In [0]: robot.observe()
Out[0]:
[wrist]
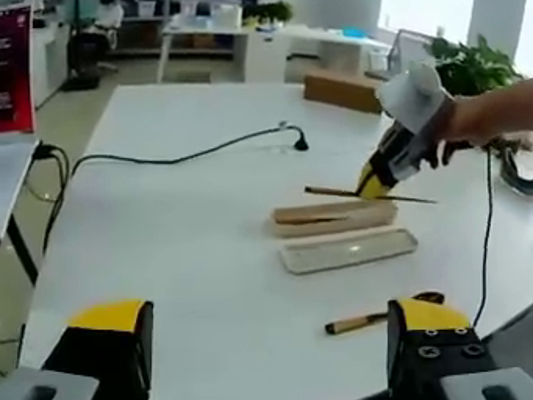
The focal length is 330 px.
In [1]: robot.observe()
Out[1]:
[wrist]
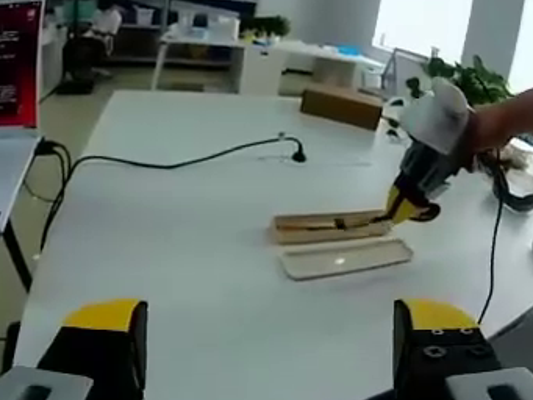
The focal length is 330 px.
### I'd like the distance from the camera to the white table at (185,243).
roughly 0.516 m

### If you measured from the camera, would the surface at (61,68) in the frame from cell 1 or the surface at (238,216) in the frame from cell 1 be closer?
the surface at (238,216) in the frame from cell 1

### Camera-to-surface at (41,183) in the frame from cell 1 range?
roughly 1.970 m

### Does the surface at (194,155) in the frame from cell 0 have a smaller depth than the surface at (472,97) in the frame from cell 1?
yes

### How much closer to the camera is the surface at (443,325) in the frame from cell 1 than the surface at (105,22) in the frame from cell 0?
3.464 m

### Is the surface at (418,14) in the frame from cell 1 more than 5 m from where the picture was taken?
no

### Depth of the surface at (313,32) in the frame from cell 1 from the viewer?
roughly 5.738 m

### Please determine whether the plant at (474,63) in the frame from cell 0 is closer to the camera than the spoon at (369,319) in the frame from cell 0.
no

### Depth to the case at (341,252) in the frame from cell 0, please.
roughly 0.516 m

